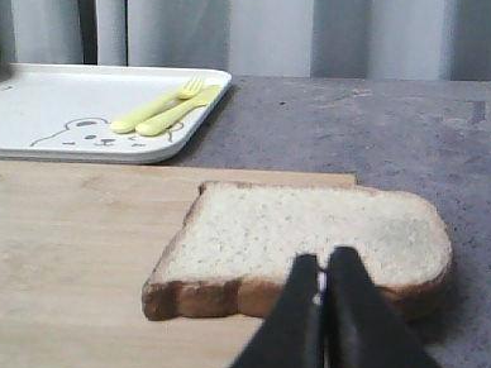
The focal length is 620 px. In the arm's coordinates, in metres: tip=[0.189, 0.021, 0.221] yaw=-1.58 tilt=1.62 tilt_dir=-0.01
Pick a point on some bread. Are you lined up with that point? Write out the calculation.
Bread: pixel (227, 262)
Going straight down, the gripper lands: below the image
Error right in the image ≈ -0.050 m
Error up in the image ≈ 0.155 m
Image right, in the arm's axes = (cos(yaw), sin(yaw)) = (cos(-1.58), sin(-1.58)) = (-0.009, -1.000)
Image up, in the arm's axes = (-sin(yaw), cos(yaw)) = (1.000, -0.009)
Move = error right × image right + error up × image up = -0.050 × (-0.009, -1.000) + 0.155 × (1.000, -0.009) = (0.155, 0.049) m
Target = tip + move = (0.189, 0.021) + (0.155, 0.049) = (0.344, 0.070) m
Length of the move = √(0.155² + 0.049²) = 0.163 m
Lined up (within 0.02 m)? 0.163 ≥ 0.02, so no
